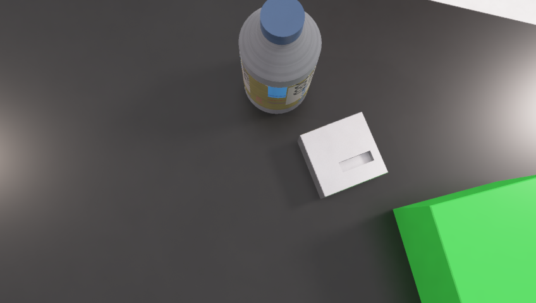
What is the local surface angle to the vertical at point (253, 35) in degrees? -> 34°
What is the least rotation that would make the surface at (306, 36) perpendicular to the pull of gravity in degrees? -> 56°
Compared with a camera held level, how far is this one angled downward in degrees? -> 81°
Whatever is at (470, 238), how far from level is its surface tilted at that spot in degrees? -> 0°
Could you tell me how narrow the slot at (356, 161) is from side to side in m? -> 0.009 meters
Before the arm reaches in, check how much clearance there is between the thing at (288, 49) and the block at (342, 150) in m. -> 0.030 meters
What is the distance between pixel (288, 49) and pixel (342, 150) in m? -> 0.117 meters
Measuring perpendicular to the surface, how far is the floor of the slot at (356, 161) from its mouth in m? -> 0.008 meters
